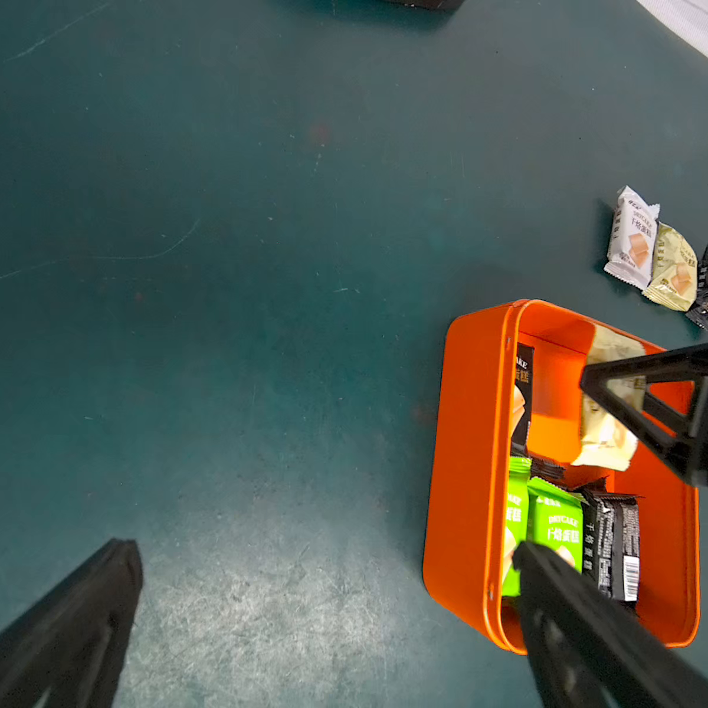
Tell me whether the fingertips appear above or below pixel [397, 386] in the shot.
below
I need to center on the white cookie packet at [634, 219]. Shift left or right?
right
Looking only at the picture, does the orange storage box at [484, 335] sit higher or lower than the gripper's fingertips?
higher
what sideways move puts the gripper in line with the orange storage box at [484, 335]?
right: 94 millimetres
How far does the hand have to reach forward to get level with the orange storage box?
155 millimetres
